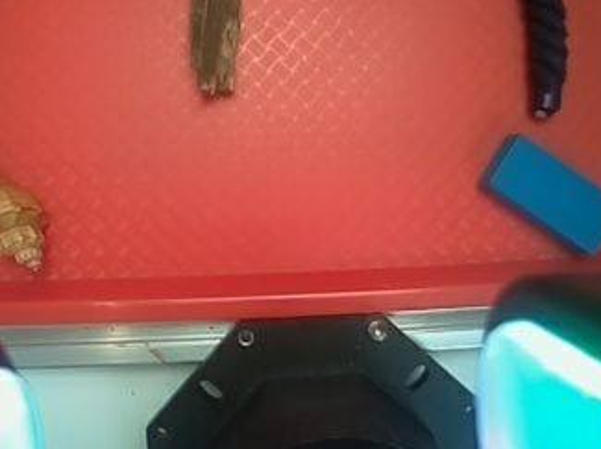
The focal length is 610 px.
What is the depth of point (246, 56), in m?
0.29
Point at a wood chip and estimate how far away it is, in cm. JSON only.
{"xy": [217, 28], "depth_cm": 28.2}
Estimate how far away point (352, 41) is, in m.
0.29
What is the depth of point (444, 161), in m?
0.29
